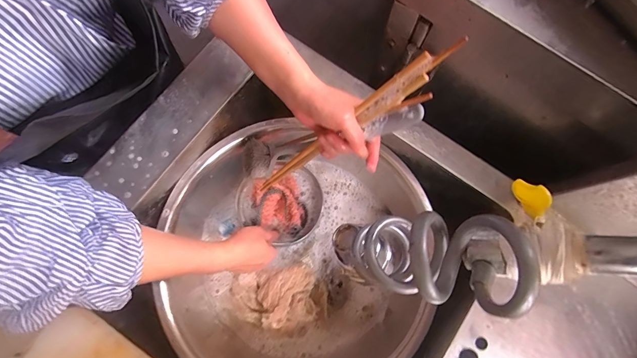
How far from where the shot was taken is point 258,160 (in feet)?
1.525

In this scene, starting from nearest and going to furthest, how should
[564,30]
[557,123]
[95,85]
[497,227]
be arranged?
[497,227]
[95,85]
[564,30]
[557,123]

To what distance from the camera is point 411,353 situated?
45.6 centimetres

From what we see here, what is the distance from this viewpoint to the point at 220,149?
51.1 centimetres

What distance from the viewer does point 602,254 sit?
0.513 ft

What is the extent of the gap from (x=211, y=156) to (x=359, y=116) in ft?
0.812

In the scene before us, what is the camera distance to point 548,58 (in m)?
0.321

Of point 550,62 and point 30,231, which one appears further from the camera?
point 550,62

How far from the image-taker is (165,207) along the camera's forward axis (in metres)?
0.473

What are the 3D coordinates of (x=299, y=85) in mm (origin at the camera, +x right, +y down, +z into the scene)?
(-21, -103, 369)

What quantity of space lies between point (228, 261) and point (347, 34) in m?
1.230

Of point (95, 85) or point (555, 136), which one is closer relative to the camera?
point (95, 85)

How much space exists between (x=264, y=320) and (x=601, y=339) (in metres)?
0.436

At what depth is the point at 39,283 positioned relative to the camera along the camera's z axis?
277 millimetres

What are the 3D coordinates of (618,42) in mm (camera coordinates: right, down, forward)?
(285, -129, 313)

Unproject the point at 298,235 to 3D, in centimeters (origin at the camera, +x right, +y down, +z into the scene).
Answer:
(-3.3, 9.2, 55.1)

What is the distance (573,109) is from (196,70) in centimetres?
47.0

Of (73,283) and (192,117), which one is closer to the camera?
(73,283)

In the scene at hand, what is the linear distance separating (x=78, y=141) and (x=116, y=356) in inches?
12.22

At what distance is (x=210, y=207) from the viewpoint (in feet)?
1.997

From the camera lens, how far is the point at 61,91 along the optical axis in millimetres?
287

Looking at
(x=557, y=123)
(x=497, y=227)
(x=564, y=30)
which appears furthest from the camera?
(x=557, y=123)

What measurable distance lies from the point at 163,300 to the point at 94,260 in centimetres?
16.0
